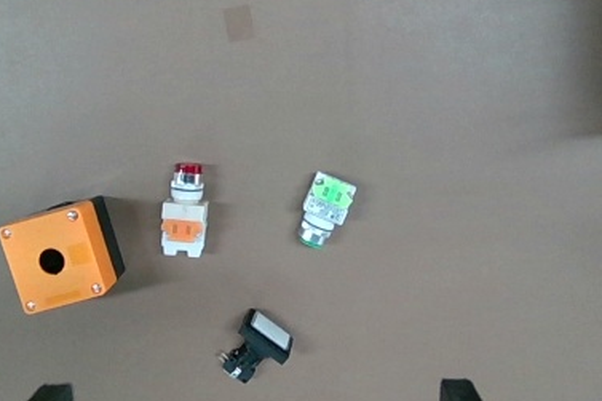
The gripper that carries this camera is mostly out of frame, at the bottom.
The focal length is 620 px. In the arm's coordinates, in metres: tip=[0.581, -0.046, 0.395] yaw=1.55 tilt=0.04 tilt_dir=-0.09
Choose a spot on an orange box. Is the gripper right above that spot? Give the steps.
Orange box: pixel (63, 254)
Where the gripper would land: (290, 175)
Offset right in the image ≈ -0.192 m
Offset up in the image ≈ -0.055 m
Image right, in the arm's axes = (cos(yaw), sin(yaw)) = (cos(1.55), sin(1.55)) = (0.021, 1.000)
Image up, in the arm's axes = (-sin(yaw), cos(yaw)) = (-1.000, 0.021)
Move = offset right * image right + offset up * image up = -0.192 * (0.021, 1.000) + (-0.055) * (-1.000, 0.021) = (0.051, -0.193) m
Goal = tip + move = (0.581, -0.046) + (0.051, -0.193) = (0.632, -0.239) m
Length of the move = sqrt(0.051^2 + (-0.193)^2) = 0.200 m
Lined up (within 0.02 m)? 0.200 >= 0.02, so no
